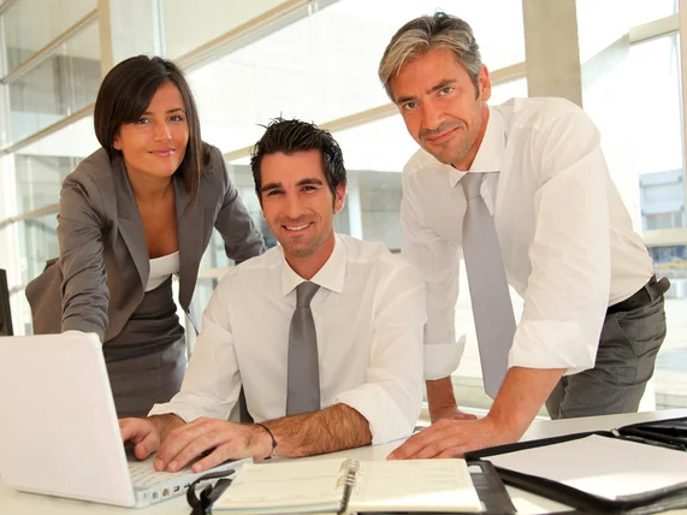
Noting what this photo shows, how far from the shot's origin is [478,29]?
12.5 ft

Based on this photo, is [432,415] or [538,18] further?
[538,18]

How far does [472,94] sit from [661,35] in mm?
1820

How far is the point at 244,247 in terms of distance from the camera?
2450 millimetres

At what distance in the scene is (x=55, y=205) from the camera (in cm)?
821

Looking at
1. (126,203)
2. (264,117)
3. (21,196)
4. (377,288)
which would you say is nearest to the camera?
(377,288)

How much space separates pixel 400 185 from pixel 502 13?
112 centimetres

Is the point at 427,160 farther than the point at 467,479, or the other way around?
the point at 427,160

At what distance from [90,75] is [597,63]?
562 cm

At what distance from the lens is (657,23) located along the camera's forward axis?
3.15 m

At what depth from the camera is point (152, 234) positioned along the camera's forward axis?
7.64 ft

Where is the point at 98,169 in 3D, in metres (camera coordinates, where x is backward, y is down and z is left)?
(-2.16, -0.25, 0.70)

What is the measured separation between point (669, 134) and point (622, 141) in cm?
19

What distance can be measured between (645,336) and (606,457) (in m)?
0.93

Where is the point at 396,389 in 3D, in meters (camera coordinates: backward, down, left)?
(-1.58, 0.27, -0.11)

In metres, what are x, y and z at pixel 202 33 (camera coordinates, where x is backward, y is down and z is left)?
(-5.71, -1.69, 1.06)

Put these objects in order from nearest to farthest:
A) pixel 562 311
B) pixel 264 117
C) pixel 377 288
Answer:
pixel 562 311 → pixel 377 288 → pixel 264 117

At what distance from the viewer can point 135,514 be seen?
3.33ft

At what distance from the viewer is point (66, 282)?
6.46ft

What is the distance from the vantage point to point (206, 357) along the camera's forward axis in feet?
5.97

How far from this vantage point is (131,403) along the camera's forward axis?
249 cm

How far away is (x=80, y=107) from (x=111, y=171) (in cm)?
625

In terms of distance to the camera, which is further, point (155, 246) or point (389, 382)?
point (155, 246)
